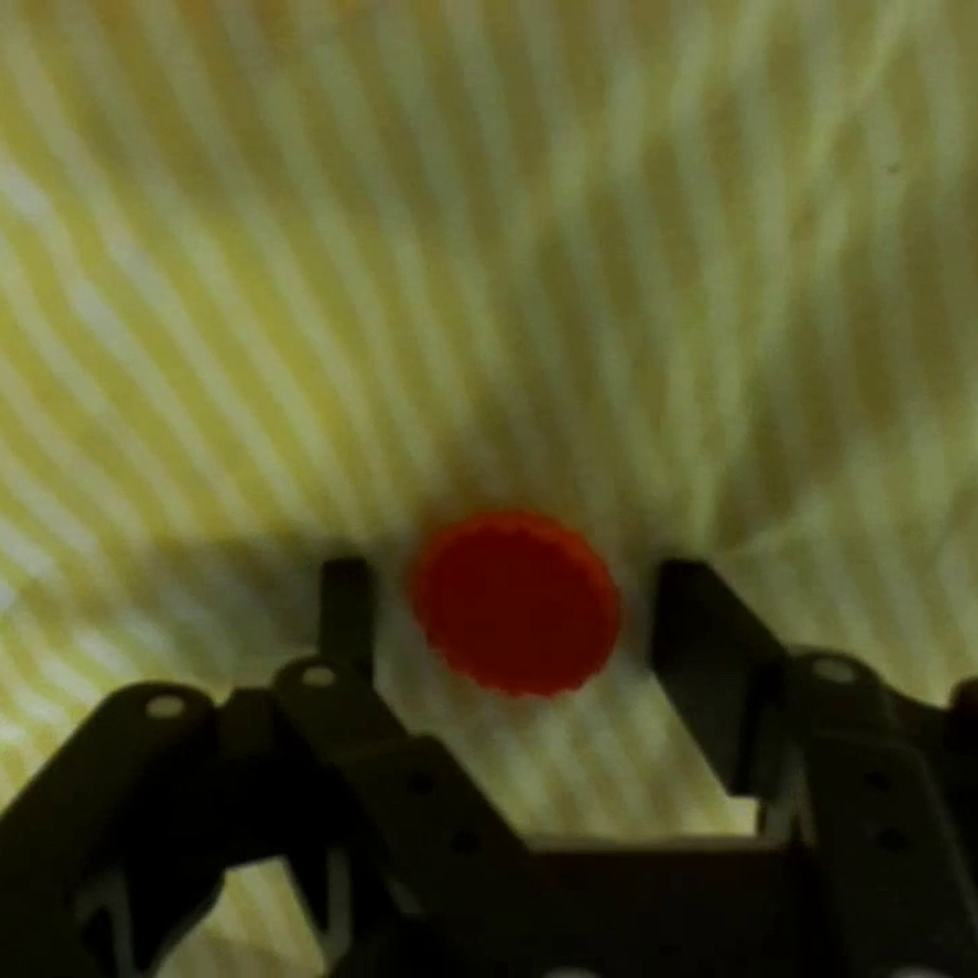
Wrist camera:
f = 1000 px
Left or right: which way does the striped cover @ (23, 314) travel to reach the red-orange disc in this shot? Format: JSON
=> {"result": "right"}
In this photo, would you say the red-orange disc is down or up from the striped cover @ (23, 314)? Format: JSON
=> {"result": "down"}
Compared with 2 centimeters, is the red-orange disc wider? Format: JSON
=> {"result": true}
